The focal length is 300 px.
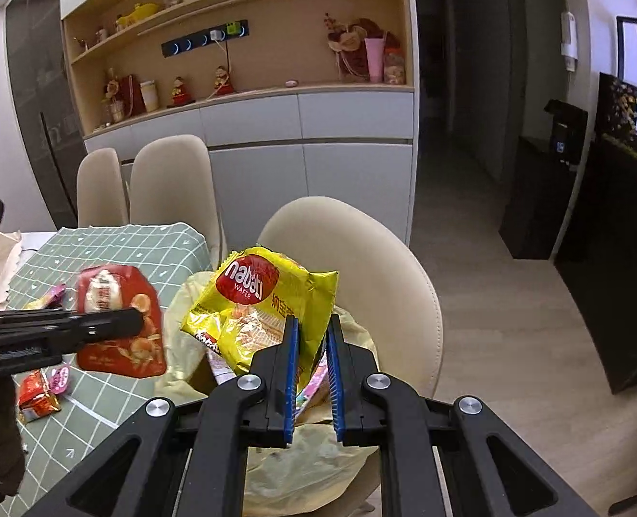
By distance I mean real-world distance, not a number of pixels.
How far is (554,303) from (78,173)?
2.606m

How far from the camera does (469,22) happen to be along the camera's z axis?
210.2cm

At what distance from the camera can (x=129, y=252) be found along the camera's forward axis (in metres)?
0.533

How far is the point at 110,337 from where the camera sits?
14.6cm

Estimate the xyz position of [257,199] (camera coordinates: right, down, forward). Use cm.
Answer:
(-26.3, -25.6, 124.7)

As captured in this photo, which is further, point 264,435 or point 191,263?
point 191,263

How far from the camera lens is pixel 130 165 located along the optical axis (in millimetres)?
1212

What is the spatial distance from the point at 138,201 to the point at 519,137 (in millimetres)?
2012

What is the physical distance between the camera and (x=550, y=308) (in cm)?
124.8

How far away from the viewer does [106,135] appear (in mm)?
1145

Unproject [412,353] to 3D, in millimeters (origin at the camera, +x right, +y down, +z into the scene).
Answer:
(85, 86, 249)

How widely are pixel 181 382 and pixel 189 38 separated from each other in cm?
151.6

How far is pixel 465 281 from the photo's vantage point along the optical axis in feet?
4.921

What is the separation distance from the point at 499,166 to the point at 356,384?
296.7 cm

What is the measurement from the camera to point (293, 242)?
42.1cm

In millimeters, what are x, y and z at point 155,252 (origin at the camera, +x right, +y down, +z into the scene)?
(-323, -11, 524)

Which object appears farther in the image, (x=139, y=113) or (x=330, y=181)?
(x=139, y=113)

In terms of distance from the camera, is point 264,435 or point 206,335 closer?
point 264,435

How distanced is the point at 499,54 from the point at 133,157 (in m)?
2.930

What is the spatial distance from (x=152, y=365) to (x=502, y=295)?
5.386 feet

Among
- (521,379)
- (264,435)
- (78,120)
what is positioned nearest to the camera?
(264,435)

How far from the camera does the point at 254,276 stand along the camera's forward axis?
0.503ft

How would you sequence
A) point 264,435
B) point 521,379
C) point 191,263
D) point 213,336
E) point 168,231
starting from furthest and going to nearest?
point 521,379
point 168,231
point 191,263
point 213,336
point 264,435
